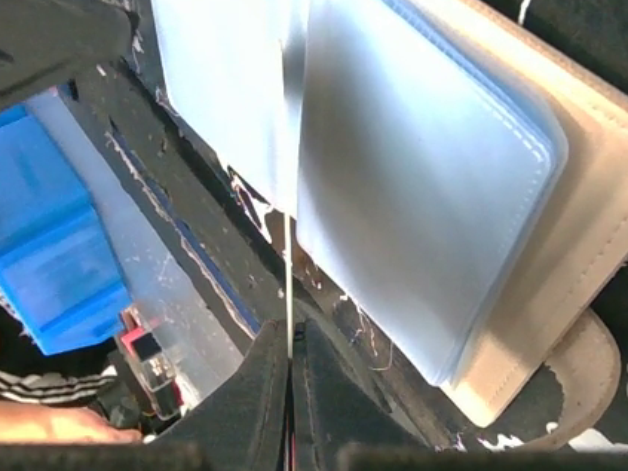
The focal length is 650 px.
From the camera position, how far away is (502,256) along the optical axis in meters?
0.119

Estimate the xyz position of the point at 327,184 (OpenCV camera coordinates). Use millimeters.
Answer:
(3, -13, 167)

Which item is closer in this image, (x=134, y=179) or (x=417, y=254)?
(x=417, y=254)

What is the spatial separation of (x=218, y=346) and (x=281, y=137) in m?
0.287

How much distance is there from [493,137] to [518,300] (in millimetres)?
38

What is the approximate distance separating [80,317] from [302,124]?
60.5 cm

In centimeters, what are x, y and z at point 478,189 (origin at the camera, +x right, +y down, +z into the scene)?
(2.9, -0.8, 11.6)

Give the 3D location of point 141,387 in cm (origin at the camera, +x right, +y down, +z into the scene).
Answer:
(-27.2, 23.9, 100.4)

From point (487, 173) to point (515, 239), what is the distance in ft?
0.042

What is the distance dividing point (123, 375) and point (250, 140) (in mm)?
913

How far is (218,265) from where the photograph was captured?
34.2 cm

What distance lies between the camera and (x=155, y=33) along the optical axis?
23.6cm

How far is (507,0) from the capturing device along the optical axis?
99 mm

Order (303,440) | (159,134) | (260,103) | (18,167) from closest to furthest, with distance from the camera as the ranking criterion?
(303,440) → (260,103) → (159,134) → (18,167)

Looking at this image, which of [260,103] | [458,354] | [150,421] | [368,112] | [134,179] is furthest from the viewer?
[150,421]

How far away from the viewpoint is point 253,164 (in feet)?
0.663

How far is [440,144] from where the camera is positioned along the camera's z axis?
0.120m

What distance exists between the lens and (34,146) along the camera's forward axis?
622mm

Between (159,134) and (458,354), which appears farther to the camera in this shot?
(159,134)

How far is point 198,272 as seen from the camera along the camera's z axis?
0.364m

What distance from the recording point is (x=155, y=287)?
555mm

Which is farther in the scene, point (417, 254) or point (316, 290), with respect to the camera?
point (316, 290)

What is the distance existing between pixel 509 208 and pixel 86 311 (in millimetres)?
660
